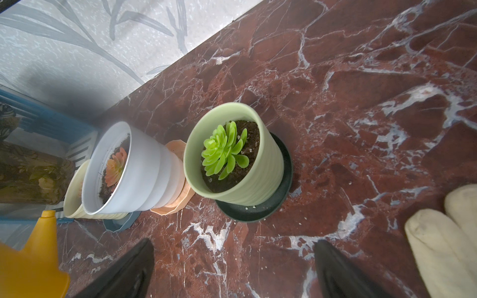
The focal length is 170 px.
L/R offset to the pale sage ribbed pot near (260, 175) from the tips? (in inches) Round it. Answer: 1 inch right
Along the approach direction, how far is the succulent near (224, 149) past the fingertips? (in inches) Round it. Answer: around 4 inches
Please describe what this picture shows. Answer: Potted succulents stand on a reddish-brown marbled surface, with a yellow object at the left and pale gloves at the right.
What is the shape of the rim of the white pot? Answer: The rim of the white pot is round.
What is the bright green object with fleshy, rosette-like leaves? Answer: A succulent plant
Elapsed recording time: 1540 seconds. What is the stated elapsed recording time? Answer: 1540 seconds
